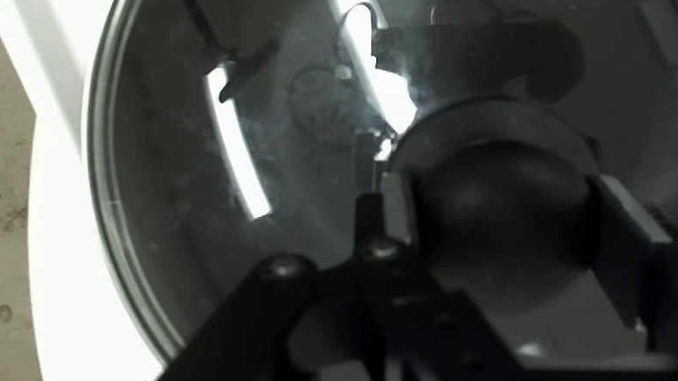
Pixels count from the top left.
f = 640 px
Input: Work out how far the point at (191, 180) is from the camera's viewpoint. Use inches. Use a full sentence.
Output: The range from the camera to the point at (191, 180) is 9.1 in.
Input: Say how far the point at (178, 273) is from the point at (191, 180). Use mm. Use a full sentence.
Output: In the real scene, the point at (178, 273) and the point at (191, 180) are separated by 33 mm, point to point.
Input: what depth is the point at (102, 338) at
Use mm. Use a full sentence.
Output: The z-distance from the camera to the point at (102, 338) is 408 mm.
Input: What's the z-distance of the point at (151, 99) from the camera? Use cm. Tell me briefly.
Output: The point at (151, 99) is at a depth of 22.8 cm.
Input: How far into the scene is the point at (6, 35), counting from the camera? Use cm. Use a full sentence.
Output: The camera sees the point at (6, 35) at a depth of 32.5 cm.
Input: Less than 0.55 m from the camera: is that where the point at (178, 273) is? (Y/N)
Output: Y
